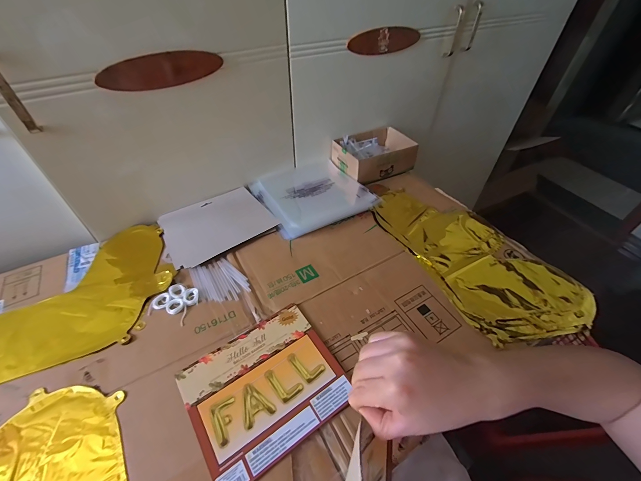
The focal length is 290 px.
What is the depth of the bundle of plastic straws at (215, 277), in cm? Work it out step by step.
Edges: (199, 294), (247, 278)
True size ≈ 8.8 cm
Apparent size = √((247 - 199)² + (294 - 278)²) = 51 px
Distance = focal length × true size / apparent size = 290 × 8.8 / 51 = 50.0 cm
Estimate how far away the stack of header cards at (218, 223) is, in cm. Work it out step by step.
Edges: (165, 251), (271, 213)
True size ≈ 23.6 cm
Apparent size = √((271 - 165)² + (251 - 213)²) = 113 px
Distance = focal length × true size / apparent size = 290 × 23.6 / 113 = 60.6 cm
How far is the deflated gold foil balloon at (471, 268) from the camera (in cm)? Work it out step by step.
Edges: (376, 204), (584, 337)
True size ≈ 48.8 cm
Apparent size = √((584 - 376)² + (337 - 204)²) = 247 px
Distance = focal length × true size / apparent size = 290 × 48.8 / 247 = 57.3 cm
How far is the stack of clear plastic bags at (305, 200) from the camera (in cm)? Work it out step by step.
Edges: (279, 231), (375, 194)
True size ≈ 23.8 cm
Apparent size = √((375 - 279)² + (231 - 194)²) = 103 px
Distance = focal length × true size / apparent size = 290 × 23.8 / 103 = 67.0 cm
